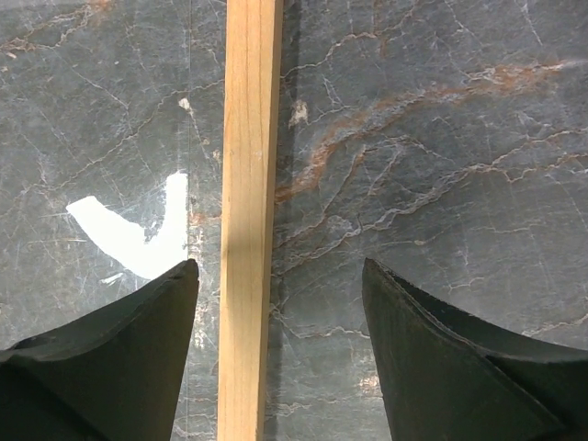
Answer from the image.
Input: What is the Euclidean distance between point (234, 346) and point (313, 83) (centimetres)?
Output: around 11.0 centimeters
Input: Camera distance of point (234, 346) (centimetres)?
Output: around 16.2 centimeters
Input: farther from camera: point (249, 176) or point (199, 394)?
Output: point (199, 394)
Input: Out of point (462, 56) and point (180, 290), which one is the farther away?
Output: point (462, 56)
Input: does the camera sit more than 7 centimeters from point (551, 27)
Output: yes
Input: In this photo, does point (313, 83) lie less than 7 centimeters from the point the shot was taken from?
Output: no
